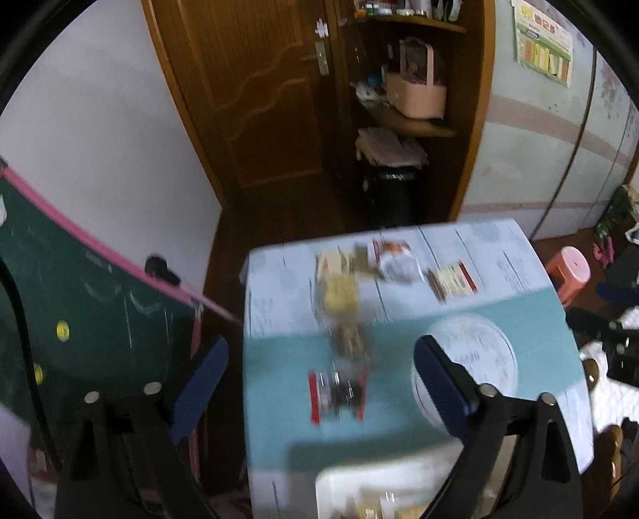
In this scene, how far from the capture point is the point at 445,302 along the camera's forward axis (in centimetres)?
38.7

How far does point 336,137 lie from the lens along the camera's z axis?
4.135 ft

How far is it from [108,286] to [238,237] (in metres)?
1.133

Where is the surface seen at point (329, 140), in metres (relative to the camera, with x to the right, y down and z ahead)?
(0.069, -0.750, 1.278)

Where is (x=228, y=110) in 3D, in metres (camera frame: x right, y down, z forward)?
(-0.473, -0.852, 1.040)

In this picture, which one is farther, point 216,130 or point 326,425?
point 216,130

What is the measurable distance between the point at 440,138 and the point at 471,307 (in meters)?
0.798

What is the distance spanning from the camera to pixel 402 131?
28.57 inches

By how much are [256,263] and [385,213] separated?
94.1 centimetres

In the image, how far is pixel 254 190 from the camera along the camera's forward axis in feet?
4.907

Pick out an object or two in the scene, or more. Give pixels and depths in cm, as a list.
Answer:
- red-edged packet (338, 395): 31.8 cm
- table (279, 383): 34.9 cm
- white tray (340, 479): 25.0 cm

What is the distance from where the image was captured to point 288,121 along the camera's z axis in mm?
1155

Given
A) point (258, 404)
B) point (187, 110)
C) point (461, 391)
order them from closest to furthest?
point (461, 391)
point (258, 404)
point (187, 110)

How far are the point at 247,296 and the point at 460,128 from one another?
2.899 feet

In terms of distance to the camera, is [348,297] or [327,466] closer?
[327,466]

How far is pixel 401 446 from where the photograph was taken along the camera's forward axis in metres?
0.270

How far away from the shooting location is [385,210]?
1232mm

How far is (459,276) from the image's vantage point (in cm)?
39.8
